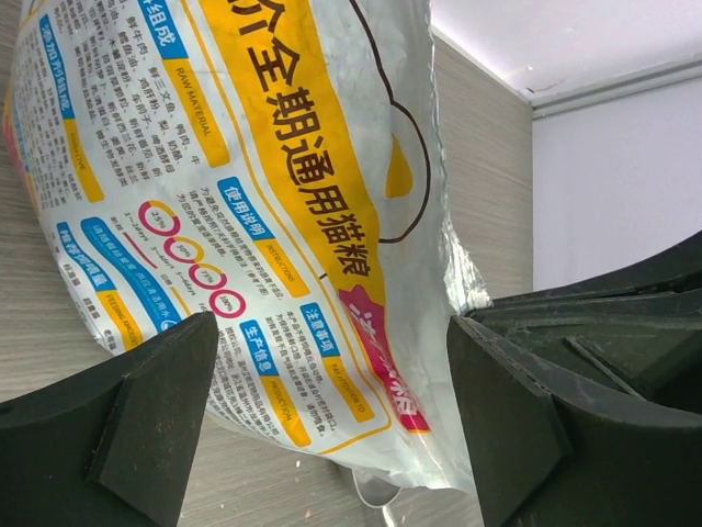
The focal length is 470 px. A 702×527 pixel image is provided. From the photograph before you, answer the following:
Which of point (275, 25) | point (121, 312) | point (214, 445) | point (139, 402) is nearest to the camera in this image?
point (139, 402)

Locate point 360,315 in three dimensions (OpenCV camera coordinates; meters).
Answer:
(0.004, 0.023, 0.213)

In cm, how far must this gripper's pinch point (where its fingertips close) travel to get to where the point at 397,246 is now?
4.5

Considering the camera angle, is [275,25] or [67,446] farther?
[275,25]

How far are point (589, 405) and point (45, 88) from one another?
0.23 meters

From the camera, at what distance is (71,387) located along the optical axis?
8.5cm

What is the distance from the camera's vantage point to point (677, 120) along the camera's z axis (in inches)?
29.26

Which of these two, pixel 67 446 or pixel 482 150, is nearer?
pixel 67 446

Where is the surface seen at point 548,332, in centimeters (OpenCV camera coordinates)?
(6.8, 2.4, 16.5)

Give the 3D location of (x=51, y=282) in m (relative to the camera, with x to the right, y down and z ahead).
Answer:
(-0.193, 0.012, 0.298)

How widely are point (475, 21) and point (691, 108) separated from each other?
1.233ft

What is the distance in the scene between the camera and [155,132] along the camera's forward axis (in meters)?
0.18

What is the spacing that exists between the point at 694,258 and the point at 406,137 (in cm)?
11.4

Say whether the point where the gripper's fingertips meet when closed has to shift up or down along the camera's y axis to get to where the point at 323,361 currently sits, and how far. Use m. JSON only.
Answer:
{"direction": "down", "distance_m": 0.030}

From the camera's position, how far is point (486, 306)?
0.18 metres

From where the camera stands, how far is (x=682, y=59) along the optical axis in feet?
2.39

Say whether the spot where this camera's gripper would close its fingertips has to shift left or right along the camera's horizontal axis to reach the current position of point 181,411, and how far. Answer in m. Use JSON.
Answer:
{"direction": "left", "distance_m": 0.035}

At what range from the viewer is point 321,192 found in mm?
180

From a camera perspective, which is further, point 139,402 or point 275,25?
point 275,25

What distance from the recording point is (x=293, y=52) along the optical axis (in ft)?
0.52

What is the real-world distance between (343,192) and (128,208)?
3.57 inches

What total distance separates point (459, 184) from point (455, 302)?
0.52 metres

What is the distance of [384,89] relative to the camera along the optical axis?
15.4 cm

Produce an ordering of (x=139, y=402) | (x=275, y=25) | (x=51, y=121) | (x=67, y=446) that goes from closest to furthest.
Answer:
(x=67, y=446) < (x=139, y=402) < (x=275, y=25) < (x=51, y=121)

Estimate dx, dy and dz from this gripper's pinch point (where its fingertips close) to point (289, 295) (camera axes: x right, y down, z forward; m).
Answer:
(-0.022, -0.004, 0.075)

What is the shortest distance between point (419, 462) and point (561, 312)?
0.10 metres

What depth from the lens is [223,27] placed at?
0.515 ft
